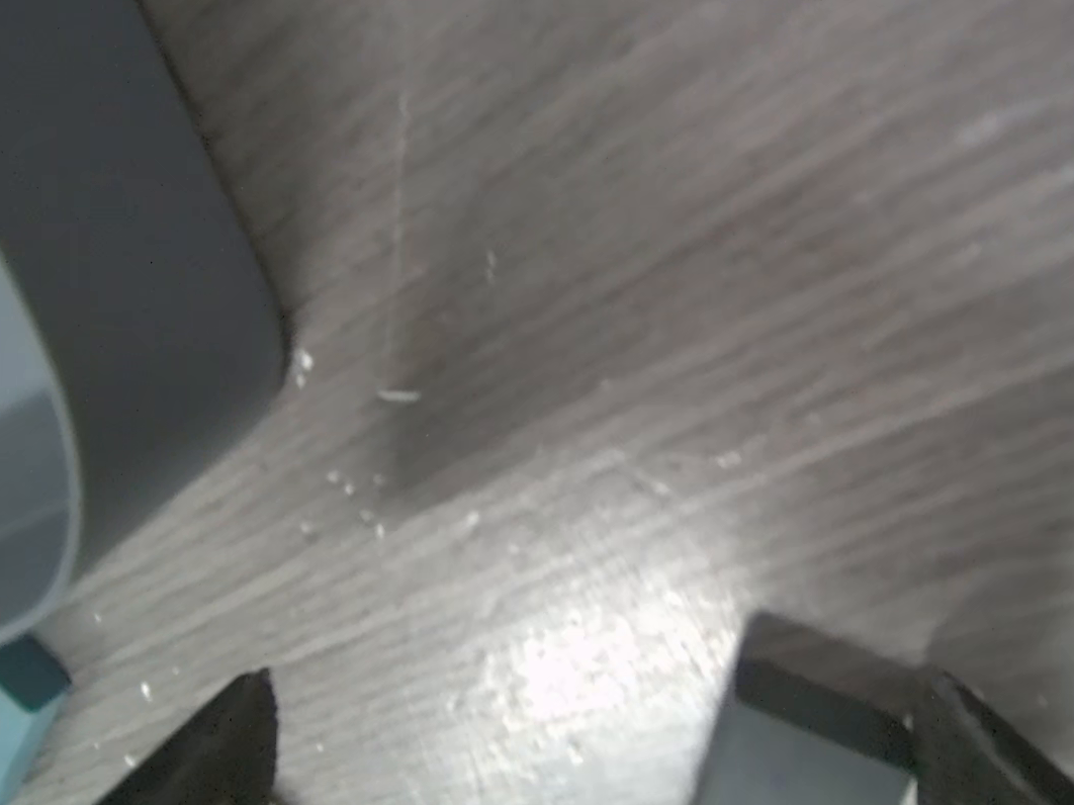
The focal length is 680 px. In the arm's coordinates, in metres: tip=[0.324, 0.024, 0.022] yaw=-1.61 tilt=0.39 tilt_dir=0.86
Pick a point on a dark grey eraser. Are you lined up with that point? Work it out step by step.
Dark grey eraser: at (799, 769)
Where the gripper would land: (638, 642)
Offset right in the picture ≈ 0.025 m
Offset up in the picture ≈ -0.011 m
Picture right, in the arm's axes = (cos(yaw), sin(yaw)) = (cos(-1.61), sin(-1.61)) = (-0.039, -0.999)
Picture up, in the arm's axes = (-sin(yaw), cos(yaw)) = (0.999, -0.039)
Move = offset right · picture right + offset up · picture up = 0.025 · (-0.039, -0.999) + (-0.011) · (0.999, -0.039) = (-0.012, -0.025) m
Goal = tip + move = (0.324, 0.024) + (-0.012, -0.025) = (0.312, -0.001) m
Length of the move = √((-0.012)² + (-0.025)²) = 0.028 m
Lined up (within 0.02 m)? 0.028 ≥ 0.02, so no
